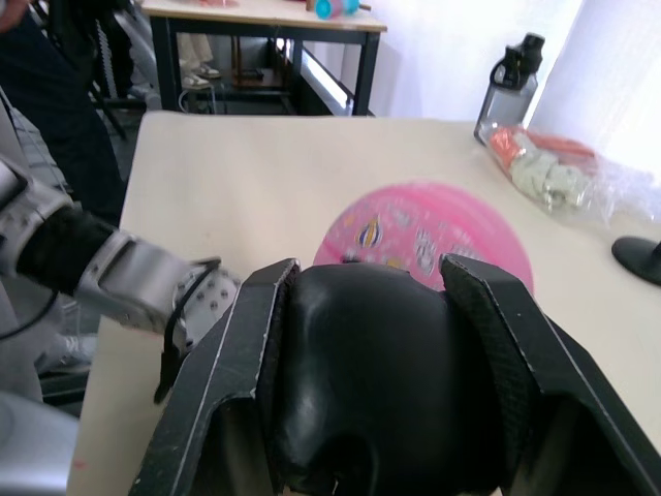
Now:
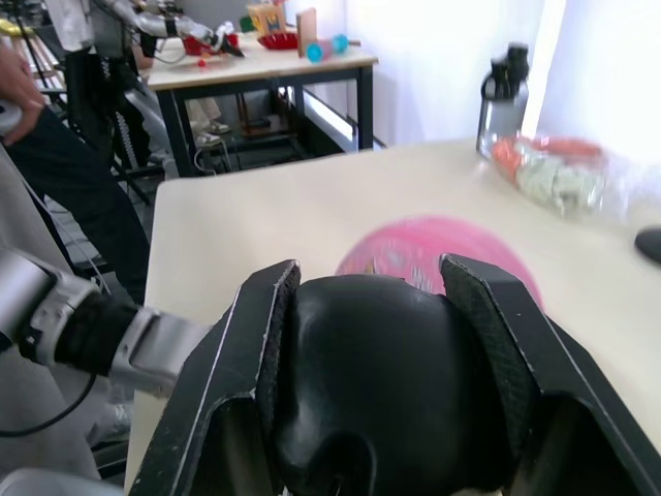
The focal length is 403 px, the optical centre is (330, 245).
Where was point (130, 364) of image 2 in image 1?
[99, 286]
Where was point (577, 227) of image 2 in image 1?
[561, 226]
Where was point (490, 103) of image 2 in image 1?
[496, 90]
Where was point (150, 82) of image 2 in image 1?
[144, 5]
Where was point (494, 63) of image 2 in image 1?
[509, 49]
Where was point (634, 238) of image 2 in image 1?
[612, 244]
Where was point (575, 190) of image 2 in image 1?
[566, 189]
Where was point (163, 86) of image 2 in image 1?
[159, 12]
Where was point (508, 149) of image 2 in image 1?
[507, 139]
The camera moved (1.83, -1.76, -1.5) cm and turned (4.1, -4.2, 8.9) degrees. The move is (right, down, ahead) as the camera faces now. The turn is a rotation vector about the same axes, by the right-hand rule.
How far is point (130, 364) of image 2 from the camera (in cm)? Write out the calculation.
Match in image 1: (99, 286)
Lens distortion: small
Without the rotation = (99, 286) rotated by (-4.1, 4.2, -8.9) degrees = (145, 345)
Disparity in y = 345 - 364 = -19 px
Pixels from centre = 345 - 245 = 100 px
Depth = (focal length * move down - pixels from centre * move ahead) / disparity = (403 * (-1.76) - 100 * (-1.5)) / (-19) = (-709.28 - (-150)) / (-19) = -559.28 / (-19) = 29.4 cm
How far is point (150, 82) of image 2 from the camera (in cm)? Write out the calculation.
Match in image 1: (144, 5)
Lens distortion: small
Without the rotation = (144, 5) rotated by (-4.1, 4.2, -8.9) degrees = (154, 76)
Disparity in y = 76 - 82 = -6 px, too small to triangulate
Depth ≈ 133.8 cm
